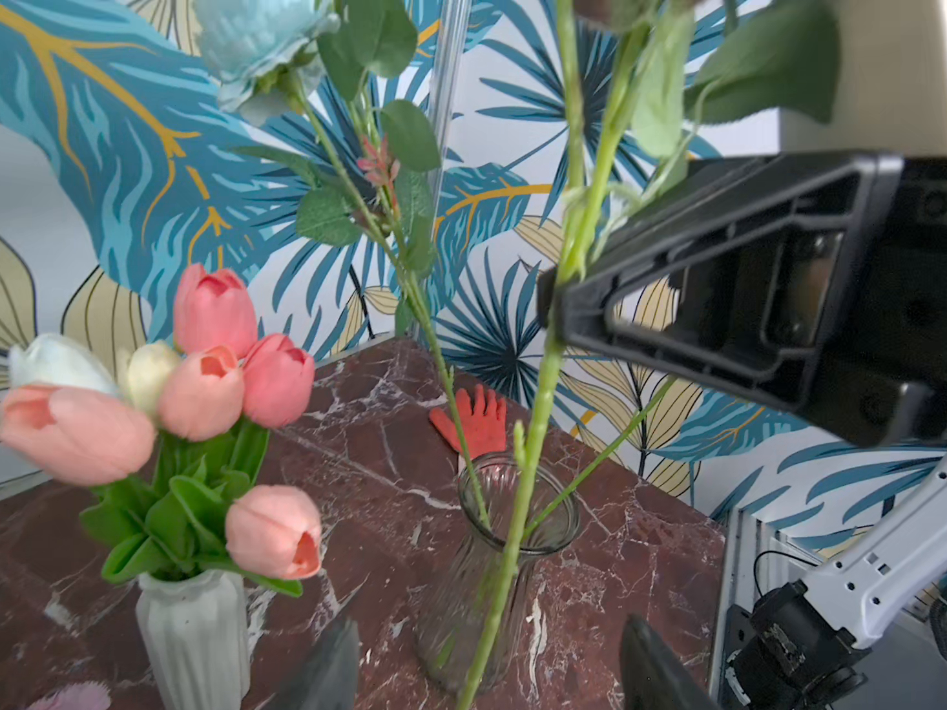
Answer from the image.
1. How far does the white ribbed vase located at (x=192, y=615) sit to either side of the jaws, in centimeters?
18.7 centimeters to the left.
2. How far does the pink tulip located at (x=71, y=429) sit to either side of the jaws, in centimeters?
15.3 centimeters to the left.
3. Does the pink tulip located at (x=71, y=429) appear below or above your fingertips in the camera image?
Above.
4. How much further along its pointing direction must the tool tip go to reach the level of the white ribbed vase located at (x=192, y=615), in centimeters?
Around 12.2 centimeters.
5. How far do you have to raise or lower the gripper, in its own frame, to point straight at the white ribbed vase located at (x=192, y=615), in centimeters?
15.9 centimeters down.
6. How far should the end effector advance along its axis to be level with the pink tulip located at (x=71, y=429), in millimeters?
Around 73 millimeters.
